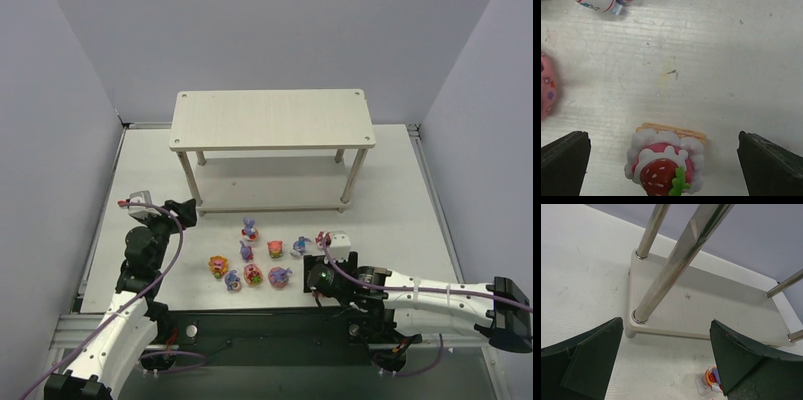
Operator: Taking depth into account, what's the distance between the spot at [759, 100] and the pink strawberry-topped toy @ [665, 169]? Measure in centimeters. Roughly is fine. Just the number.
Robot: 9
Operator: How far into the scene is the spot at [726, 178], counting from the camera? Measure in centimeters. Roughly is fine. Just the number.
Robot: 21
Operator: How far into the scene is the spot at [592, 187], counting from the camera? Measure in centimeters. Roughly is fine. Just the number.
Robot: 21
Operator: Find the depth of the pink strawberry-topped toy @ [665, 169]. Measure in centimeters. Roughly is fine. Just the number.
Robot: 15
